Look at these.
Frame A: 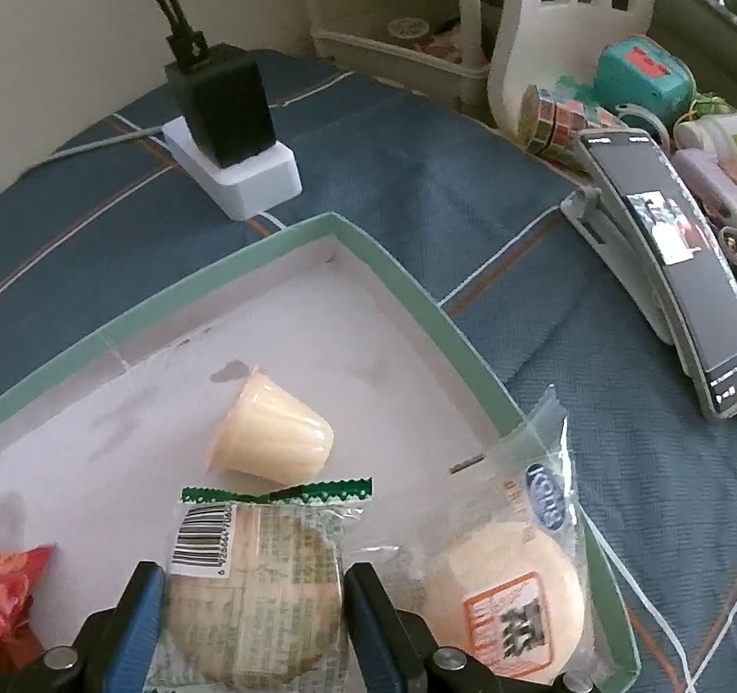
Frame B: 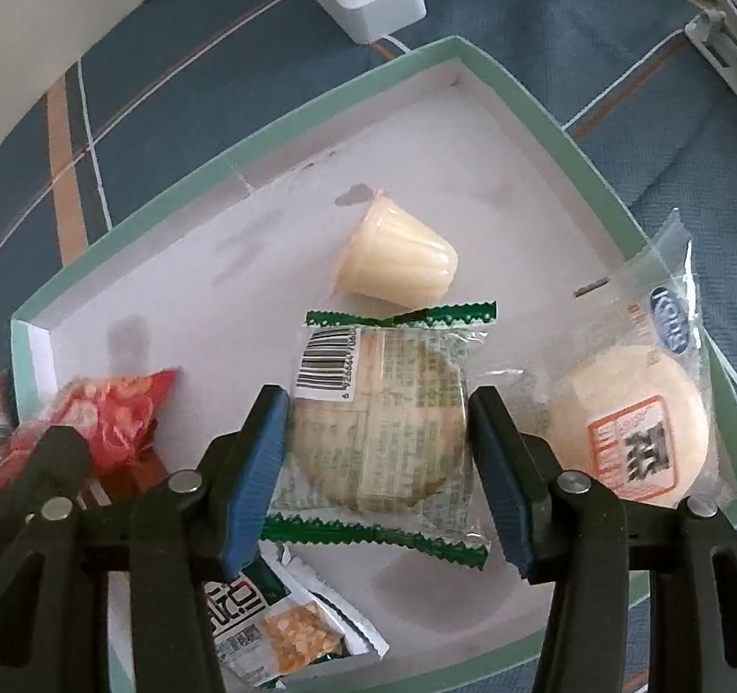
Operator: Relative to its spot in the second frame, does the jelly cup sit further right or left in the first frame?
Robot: Left
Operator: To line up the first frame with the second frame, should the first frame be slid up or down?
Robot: Up
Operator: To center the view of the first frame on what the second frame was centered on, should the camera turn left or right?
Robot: Left
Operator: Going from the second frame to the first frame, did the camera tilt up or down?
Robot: Up
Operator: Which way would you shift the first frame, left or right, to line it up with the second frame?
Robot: Right
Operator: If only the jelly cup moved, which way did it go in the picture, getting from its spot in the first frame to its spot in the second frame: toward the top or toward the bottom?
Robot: Toward the top
